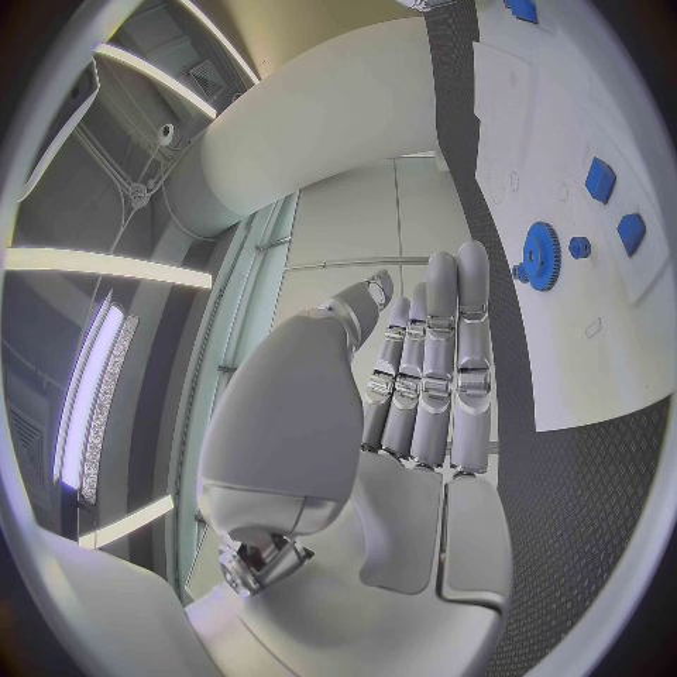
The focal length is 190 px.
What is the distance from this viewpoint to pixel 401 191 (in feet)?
3.858

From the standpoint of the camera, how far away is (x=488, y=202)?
0.838ft

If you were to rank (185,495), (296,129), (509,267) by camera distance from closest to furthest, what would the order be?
(509,267) → (296,129) → (185,495)

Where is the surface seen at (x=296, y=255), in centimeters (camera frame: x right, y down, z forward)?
(-34.1, -52.2, 139.4)

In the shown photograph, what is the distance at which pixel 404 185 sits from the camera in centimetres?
117.8

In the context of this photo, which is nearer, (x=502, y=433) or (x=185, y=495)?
(x=502, y=433)

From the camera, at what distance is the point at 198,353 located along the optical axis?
4.770 feet

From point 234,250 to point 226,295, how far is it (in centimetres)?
35.4

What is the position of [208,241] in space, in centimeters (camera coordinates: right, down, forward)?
(-140.6, -84.0, 164.4)

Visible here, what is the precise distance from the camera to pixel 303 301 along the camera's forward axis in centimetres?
125.9

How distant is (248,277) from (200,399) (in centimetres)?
102.7

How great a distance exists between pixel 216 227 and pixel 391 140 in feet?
5.360

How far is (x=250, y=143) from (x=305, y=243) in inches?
27.95

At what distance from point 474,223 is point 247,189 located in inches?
58.57

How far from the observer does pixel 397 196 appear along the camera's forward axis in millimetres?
1178

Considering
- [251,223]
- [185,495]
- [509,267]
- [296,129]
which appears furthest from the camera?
[251,223]

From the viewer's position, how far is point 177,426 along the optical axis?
1290 mm

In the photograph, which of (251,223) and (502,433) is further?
(251,223)

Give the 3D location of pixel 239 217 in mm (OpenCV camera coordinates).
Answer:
(-895, -865, 1415)

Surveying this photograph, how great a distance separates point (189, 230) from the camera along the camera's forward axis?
151.1 centimetres

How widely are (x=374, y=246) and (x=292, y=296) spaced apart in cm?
61.7

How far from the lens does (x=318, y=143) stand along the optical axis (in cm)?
88.0

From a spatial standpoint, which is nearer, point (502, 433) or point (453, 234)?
point (502, 433)
